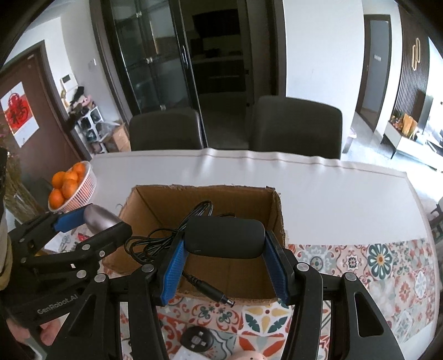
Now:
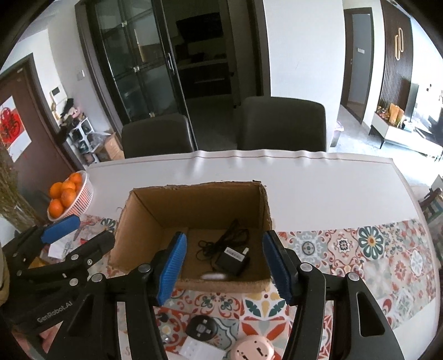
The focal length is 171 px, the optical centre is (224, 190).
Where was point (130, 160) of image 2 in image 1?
[136, 153]
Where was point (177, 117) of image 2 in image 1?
[189, 111]
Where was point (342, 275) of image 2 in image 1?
hidden
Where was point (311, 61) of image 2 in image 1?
[328, 65]
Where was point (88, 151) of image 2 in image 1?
[95, 140]
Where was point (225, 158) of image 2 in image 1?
[236, 159]
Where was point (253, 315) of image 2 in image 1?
[251, 330]
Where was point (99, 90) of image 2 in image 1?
[110, 79]
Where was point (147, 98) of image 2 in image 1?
[159, 90]
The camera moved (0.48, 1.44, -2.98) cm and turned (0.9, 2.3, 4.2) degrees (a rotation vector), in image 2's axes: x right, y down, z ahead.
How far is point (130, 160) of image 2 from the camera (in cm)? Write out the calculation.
Match in image 1: (136, 153)
Lens distortion: too large to triangulate
Estimated depth ≈ 64.5 cm
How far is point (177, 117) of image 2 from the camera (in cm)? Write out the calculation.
Match in image 1: (189, 111)
Lens distortion: too large to triangulate
Estimated depth ≈ 59.0 cm
